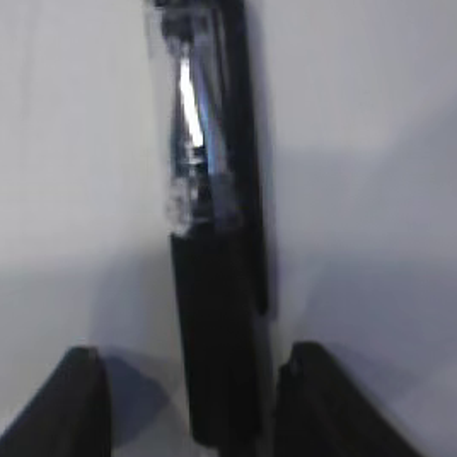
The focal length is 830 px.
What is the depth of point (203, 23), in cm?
11.3
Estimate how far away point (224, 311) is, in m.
0.117
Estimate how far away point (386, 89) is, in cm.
11.8
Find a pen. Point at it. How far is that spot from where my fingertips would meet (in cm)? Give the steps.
Where the fingertips would meet: pixel (189, 370), depth ≈ 12.1 cm
Pen: pixel (191, 4), depth ≈ 11.3 cm
Forward = object depth − fingertip depth = 11.3 − 12.1 = -0.8 cm
Right of the fingertips ≈ 0.0 cm
Down from the fingertips ≈ -5.1 cm
Straight-line distance = √(forward² + right² + down²) = √((-0.8)² + 0.0² + (-5.1)²) = 5.2 cm
